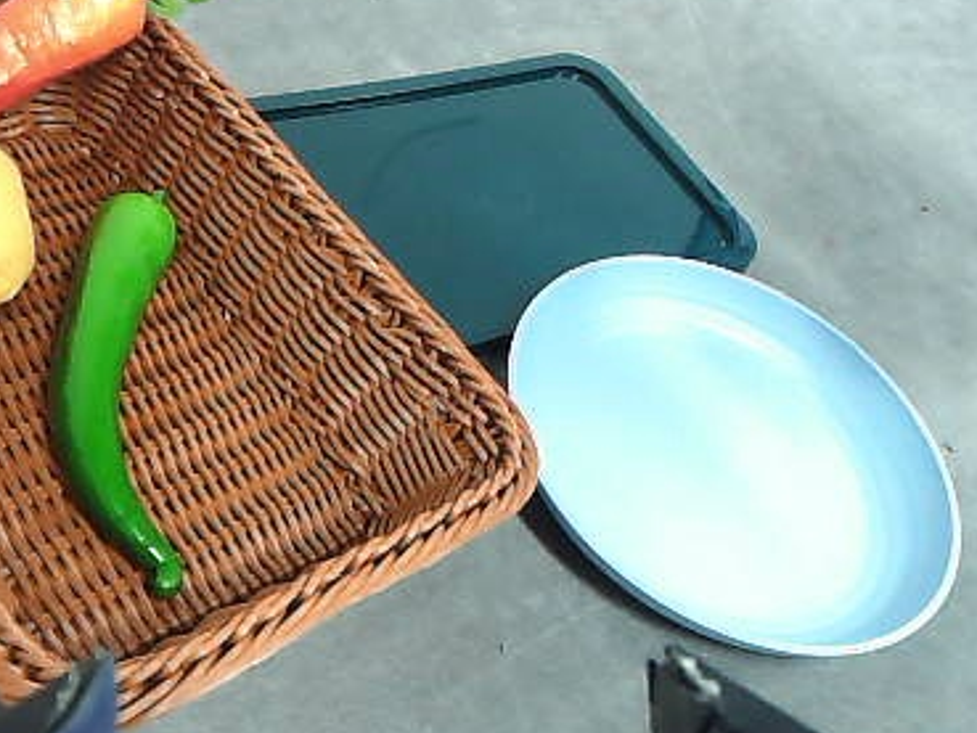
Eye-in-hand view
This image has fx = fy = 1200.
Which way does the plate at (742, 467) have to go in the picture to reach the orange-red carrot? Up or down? Up.
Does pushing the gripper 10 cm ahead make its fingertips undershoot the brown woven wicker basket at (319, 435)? Yes.
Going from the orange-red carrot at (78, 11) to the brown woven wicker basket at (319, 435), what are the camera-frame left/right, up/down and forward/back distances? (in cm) Right by 8.9 cm; down by 15.6 cm; back by 0.5 cm.
